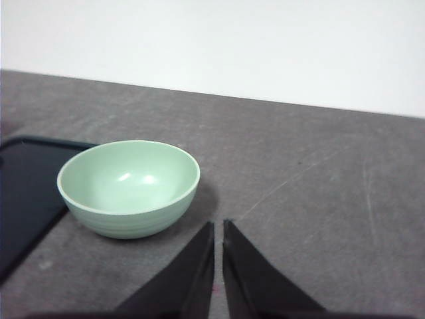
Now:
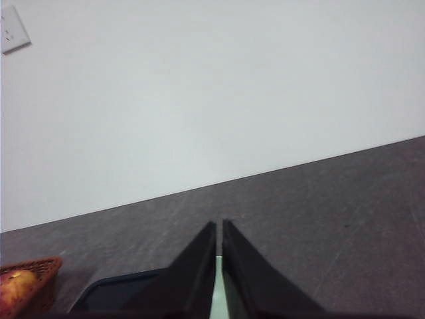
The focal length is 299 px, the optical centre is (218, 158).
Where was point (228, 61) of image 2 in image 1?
out of view
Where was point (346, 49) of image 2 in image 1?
out of view
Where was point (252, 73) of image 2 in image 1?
out of view
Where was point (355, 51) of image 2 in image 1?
[374, 0]
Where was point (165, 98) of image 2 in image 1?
out of view
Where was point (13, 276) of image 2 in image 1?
out of view
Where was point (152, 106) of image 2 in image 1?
out of view
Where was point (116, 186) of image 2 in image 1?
[69, 53]
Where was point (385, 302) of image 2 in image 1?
[316, 232]
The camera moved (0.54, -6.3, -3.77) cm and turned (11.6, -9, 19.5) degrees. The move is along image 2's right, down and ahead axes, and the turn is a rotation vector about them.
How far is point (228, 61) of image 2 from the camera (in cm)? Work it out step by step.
Same point in image 1: out of view, so can't triangulate
Estimated depth ≈ 67.9 cm
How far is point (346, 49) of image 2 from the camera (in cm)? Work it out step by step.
Same point in image 1: out of view, so can't triangulate
Estimated depth ≈ 64.0 cm
